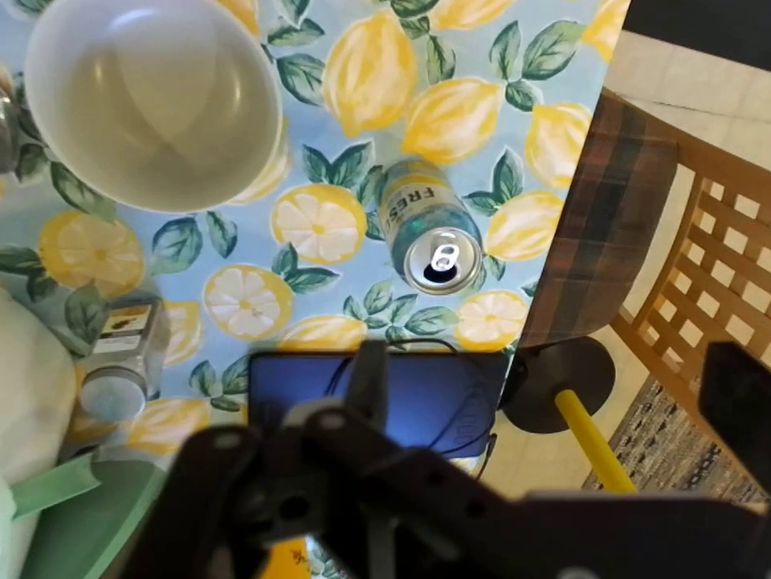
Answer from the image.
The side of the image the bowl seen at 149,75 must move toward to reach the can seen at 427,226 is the right.
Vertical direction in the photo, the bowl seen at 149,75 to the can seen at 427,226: down.
